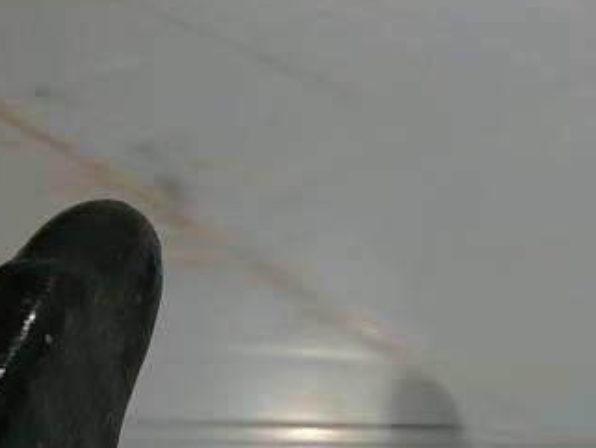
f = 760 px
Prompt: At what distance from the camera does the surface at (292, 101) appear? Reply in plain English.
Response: In this image, the depth of the surface at (292, 101) is roughly 30.6 cm.

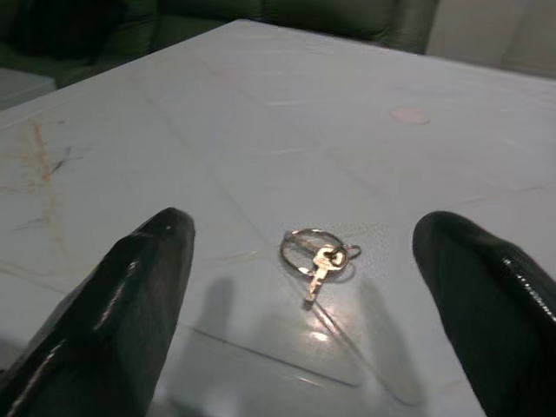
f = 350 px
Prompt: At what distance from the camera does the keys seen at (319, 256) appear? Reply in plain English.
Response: In this image, the depth of the keys seen at (319, 256) is roughly 21.6 cm.

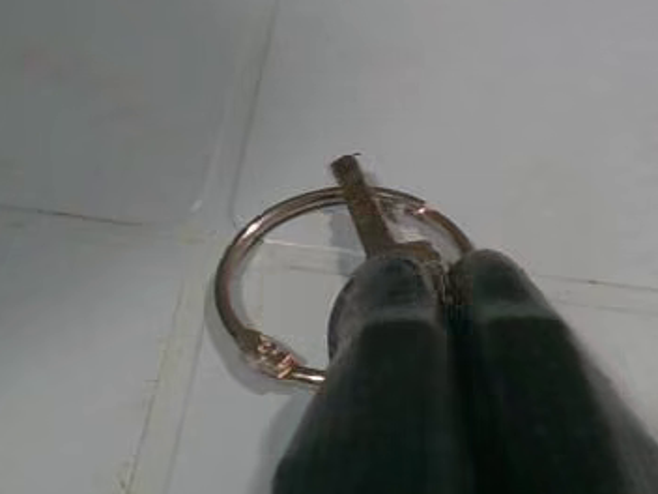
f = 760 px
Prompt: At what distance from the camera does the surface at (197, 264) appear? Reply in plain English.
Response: In this image, the depth of the surface at (197, 264) is roughly 12.6 cm.

